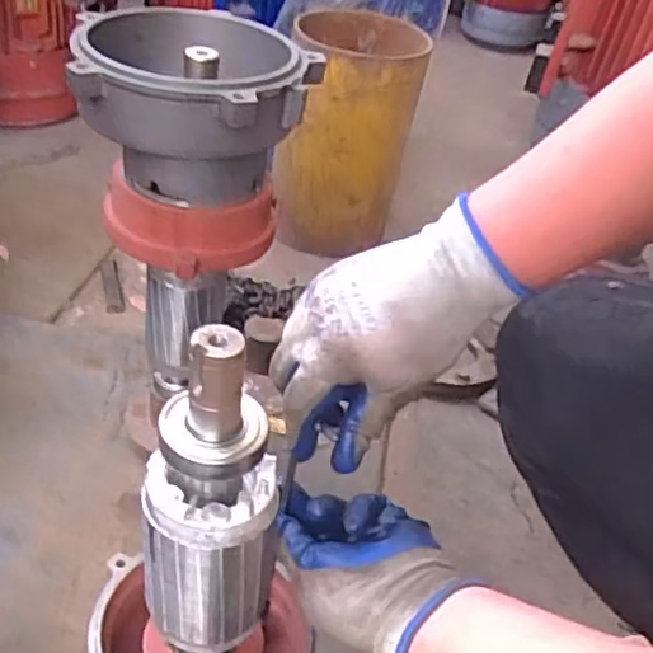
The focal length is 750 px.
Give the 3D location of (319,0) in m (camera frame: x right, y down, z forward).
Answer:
(-0.016, -0.549, 1.310)

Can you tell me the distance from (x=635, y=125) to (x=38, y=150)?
128.5 centimetres

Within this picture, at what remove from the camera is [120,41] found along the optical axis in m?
0.688

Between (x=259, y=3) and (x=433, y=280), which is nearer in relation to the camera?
(x=433, y=280)

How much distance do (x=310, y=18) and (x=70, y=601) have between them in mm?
951

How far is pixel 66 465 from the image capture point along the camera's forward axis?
835 mm

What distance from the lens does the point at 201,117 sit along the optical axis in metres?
0.578

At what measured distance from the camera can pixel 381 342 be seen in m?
0.428

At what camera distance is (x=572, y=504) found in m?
0.533

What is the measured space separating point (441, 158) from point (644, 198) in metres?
1.401

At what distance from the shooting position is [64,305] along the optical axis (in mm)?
1089

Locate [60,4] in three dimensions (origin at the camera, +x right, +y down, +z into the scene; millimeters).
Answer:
(-505, -608, 1409)

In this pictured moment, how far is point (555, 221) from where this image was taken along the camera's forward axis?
0.420 metres

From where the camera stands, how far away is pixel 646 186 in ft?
1.322

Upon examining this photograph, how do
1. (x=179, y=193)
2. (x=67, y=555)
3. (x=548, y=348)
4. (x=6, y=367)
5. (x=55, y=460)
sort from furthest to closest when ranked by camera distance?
(x=6, y=367)
(x=55, y=460)
(x=67, y=555)
(x=179, y=193)
(x=548, y=348)

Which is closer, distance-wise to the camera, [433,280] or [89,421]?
[433,280]

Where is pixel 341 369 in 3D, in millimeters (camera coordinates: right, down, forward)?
(8, 25, 436)

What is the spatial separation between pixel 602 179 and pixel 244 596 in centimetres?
31.2

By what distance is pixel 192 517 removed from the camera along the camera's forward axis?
0.406m

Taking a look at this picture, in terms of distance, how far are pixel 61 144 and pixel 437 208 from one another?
32.74 inches

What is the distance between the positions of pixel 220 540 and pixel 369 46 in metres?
1.093

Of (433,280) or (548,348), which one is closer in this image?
(433,280)

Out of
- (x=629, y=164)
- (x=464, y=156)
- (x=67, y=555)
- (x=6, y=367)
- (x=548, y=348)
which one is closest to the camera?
(x=629, y=164)
